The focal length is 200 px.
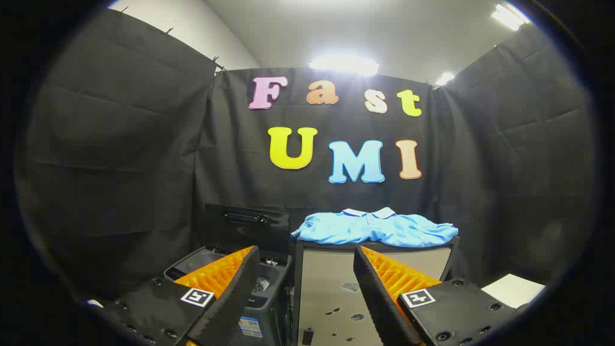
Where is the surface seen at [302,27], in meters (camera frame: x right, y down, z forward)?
(-0.080, -2.231, 1.890)

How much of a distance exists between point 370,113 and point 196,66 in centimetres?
133.6

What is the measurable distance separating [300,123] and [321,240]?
1080mm

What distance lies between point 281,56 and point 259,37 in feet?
1.90

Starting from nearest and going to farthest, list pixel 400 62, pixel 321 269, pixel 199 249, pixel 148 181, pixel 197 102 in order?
1. pixel 321 269
2. pixel 199 249
3. pixel 148 181
4. pixel 197 102
5. pixel 400 62

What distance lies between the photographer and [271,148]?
49.63 inches

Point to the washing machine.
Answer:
(259,296)

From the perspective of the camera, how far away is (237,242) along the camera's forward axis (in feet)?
2.27

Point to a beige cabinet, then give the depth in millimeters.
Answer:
[337,308], 360 millimeters

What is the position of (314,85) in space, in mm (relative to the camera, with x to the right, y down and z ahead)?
(51, -766, 1346)

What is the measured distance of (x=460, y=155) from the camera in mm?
957

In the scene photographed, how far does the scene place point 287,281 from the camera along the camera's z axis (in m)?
0.58

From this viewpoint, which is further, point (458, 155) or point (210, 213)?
point (458, 155)

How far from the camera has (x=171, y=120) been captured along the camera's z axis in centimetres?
90.0

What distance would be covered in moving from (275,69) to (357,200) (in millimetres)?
1302

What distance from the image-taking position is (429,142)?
1.18 m

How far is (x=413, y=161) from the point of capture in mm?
1169

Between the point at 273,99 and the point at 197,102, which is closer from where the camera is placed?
the point at 197,102

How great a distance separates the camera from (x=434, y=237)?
334mm

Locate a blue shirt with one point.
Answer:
(376, 228)
